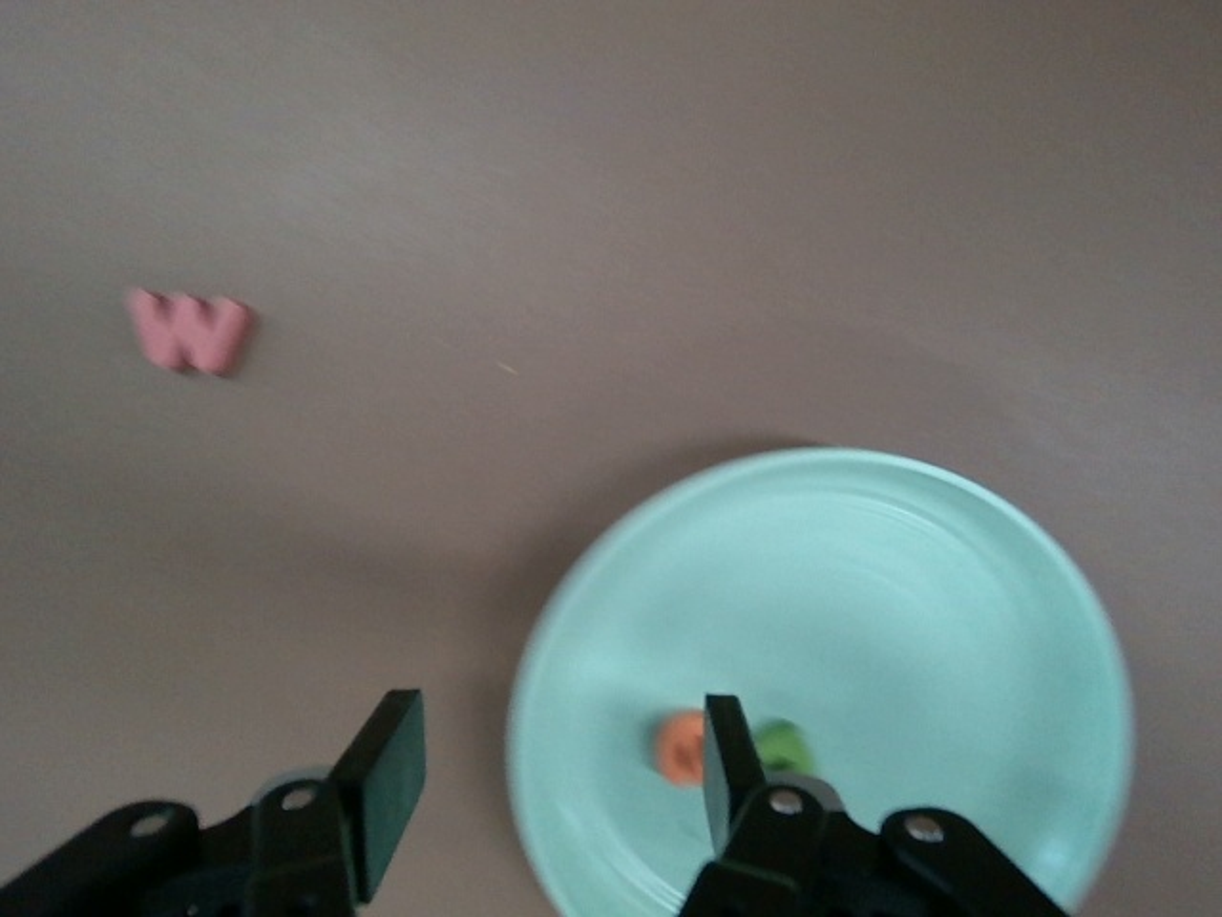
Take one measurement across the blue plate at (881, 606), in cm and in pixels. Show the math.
Actual size ≈ 19.3 cm
Edges: (516, 688), (1123, 673)
Apparent size = √((1123 - 516)² + (688 - 673)²) = 607 px
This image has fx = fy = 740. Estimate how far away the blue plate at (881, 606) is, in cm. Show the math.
Depth = focal length · actual size / apparent size = 740 · 19.3 / 607 = 23.5 cm
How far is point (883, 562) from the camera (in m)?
0.246
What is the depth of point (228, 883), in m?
0.103
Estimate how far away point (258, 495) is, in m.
0.251
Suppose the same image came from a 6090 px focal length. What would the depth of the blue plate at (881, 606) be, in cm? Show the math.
Depth = focal length · actual size / apparent size = 6090 · 19.3 / 607 = 193.6 cm
